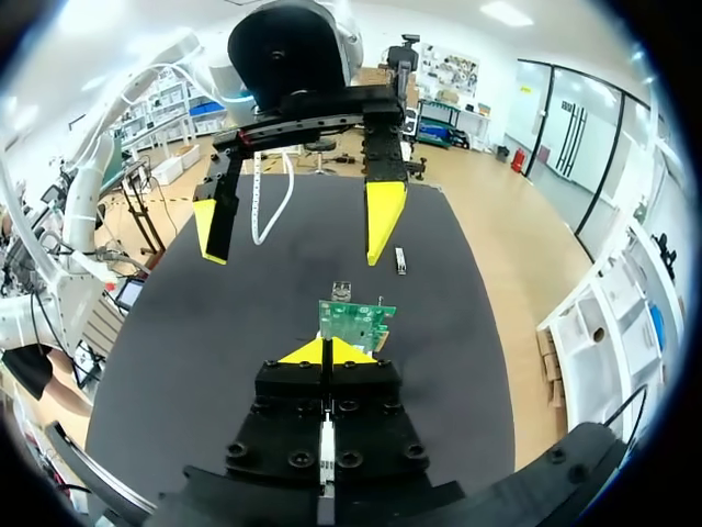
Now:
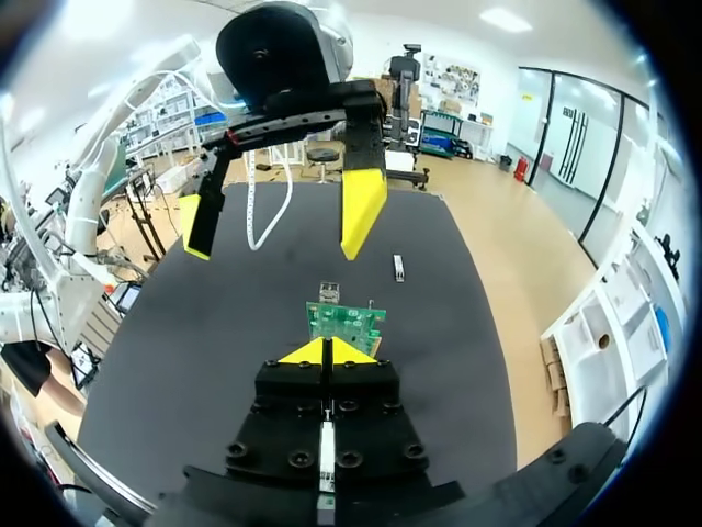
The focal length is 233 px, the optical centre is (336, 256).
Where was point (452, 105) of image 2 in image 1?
[449, 96]
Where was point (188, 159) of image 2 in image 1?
[183, 150]
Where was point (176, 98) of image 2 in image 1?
[170, 89]
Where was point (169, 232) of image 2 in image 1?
[166, 224]
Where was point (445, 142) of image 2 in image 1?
[442, 131]
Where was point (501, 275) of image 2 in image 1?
[498, 265]
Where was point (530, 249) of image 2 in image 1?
[526, 241]
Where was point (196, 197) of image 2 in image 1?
[212, 201]
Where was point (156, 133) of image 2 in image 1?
[150, 125]
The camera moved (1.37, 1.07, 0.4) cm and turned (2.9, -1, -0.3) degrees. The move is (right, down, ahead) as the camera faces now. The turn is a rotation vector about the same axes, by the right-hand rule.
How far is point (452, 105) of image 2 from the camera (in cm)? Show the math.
In image 1: (449, 96)
Lens distortion: too large to triangulate
Estimated depth: about 305.6 cm
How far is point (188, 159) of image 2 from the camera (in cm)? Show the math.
In image 1: (183, 150)
Lens distortion: too large to triangulate
Estimated depth: about 265.8 cm
